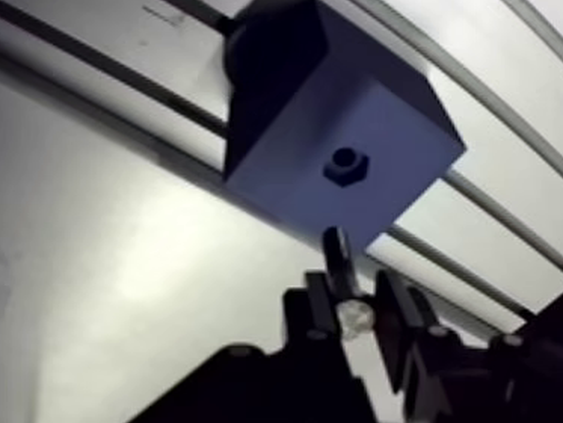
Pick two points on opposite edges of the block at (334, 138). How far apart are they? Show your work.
Actual size: about 11.0 cm
Opposite edges: (225, 58), (417, 198)
Apparent size = sqrt((417 - 225)^2 + (198 - 58)^2) = 238 px
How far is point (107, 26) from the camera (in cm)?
26.6
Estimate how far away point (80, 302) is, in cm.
37.6
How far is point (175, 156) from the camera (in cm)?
31.3
